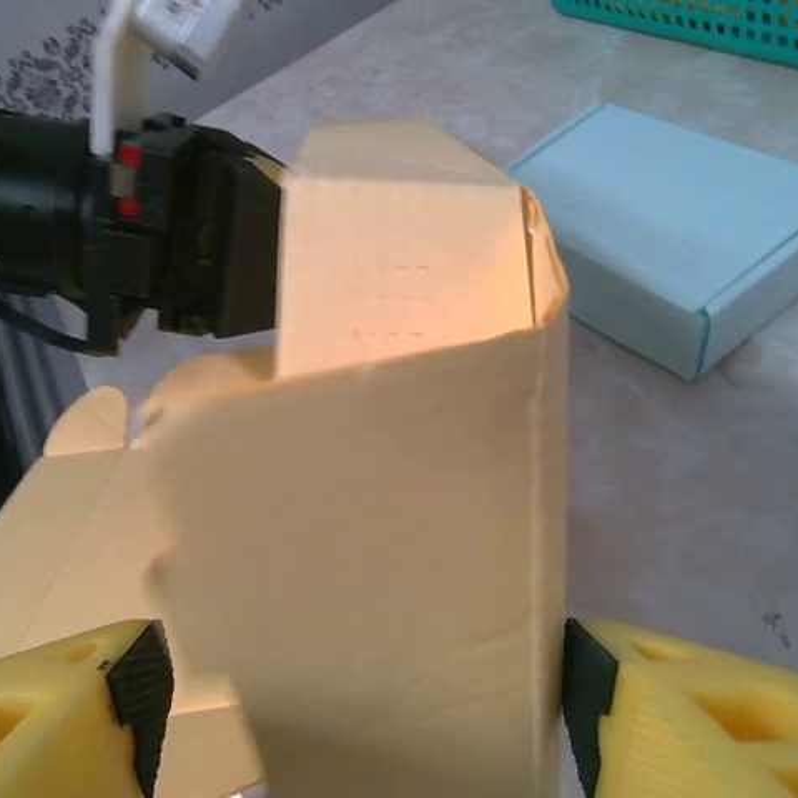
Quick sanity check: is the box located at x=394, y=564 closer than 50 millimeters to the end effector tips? yes
